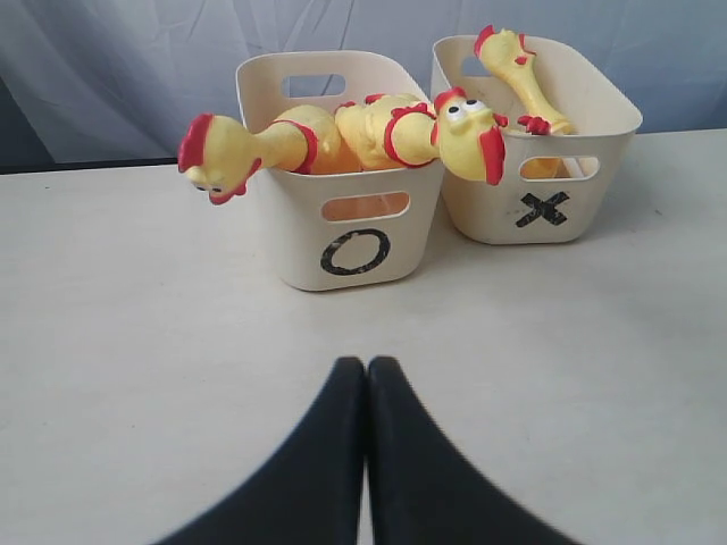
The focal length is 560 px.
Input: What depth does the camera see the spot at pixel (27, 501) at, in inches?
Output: 15.0 in
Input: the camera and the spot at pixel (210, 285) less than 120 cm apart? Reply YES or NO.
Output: YES
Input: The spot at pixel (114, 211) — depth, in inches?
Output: 24.2 in
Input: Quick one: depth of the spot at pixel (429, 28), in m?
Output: 0.779 m
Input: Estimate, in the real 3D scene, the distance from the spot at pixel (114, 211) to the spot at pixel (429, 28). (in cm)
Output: 47.9 cm
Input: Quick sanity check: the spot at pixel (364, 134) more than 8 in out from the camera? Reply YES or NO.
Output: YES
